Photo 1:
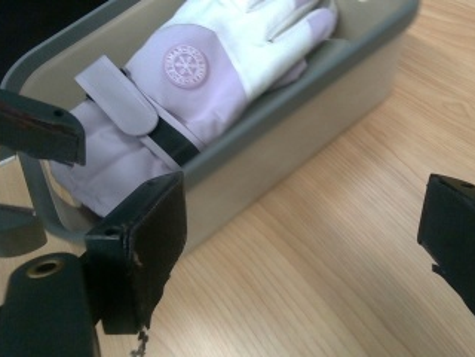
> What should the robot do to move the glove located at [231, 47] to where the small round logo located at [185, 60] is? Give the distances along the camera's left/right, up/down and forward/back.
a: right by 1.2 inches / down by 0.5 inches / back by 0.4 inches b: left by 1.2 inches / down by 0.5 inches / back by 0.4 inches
b: left by 1.2 inches / down by 0.5 inches / back by 0.4 inches
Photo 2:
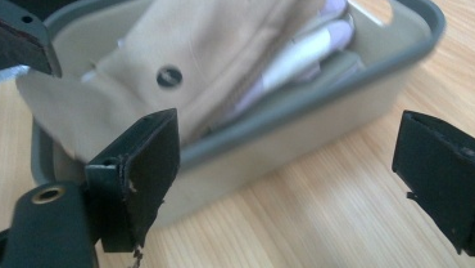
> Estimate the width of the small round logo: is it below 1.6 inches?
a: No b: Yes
b: Yes
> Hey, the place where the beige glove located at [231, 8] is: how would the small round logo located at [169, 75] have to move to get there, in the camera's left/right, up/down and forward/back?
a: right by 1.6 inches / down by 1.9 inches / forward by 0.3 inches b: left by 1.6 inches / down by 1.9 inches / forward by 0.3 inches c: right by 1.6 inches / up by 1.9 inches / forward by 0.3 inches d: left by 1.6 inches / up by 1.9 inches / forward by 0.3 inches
c: right by 1.6 inches / up by 1.9 inches / forward by 0.3 inches
